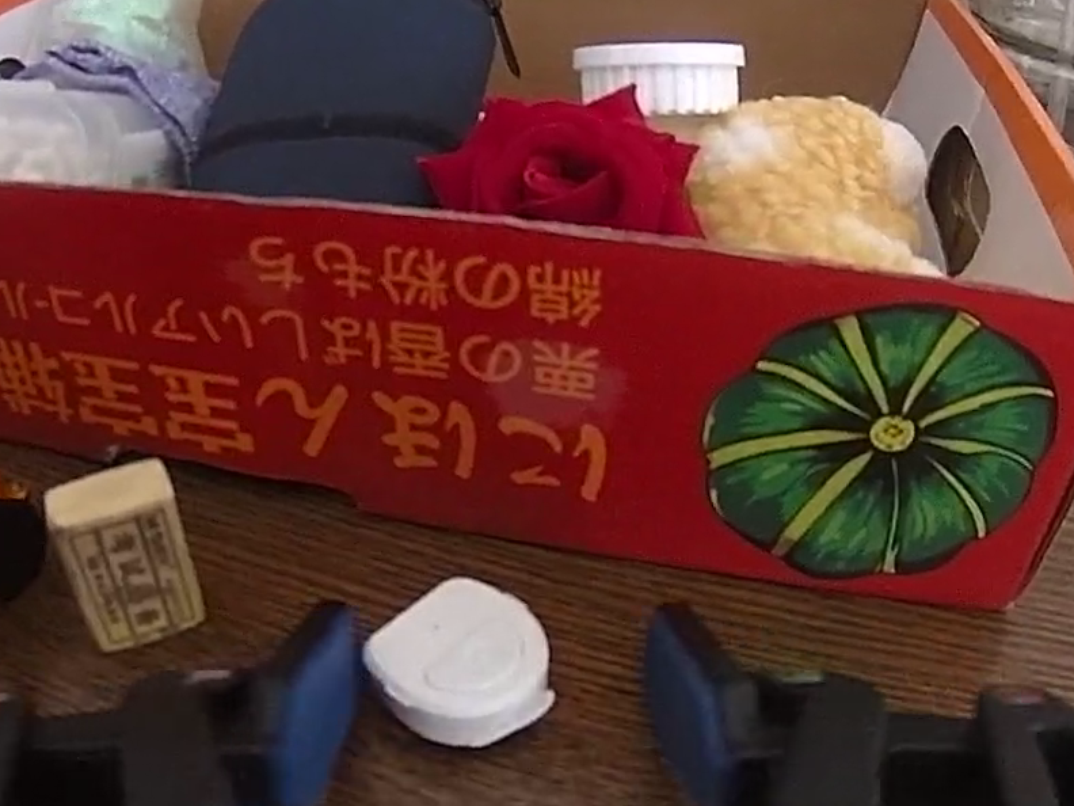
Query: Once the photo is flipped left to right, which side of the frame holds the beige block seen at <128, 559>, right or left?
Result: Right
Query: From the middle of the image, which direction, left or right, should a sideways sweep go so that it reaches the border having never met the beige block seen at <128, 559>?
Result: Right
